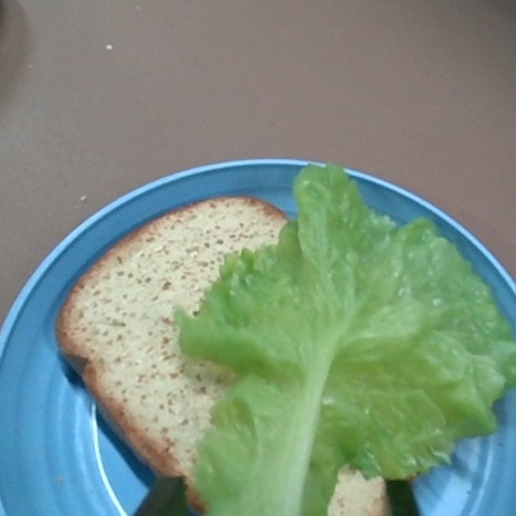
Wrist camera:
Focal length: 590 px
in this photo, which way does the plate at (19,432) have to slide to end up at the bread at (141,324): right or left? Format: JSON Answer: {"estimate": "right"}
In the direction the gripper is pointing, would moving 2 centimetres leave the fingertips short of the bread at (141,324)? Format: JSON Answer: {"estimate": true}
To end up at the lettuce at (338,341), should the plate at (19,432) be nudged left or right? Format: JSON Answer: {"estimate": "right"}
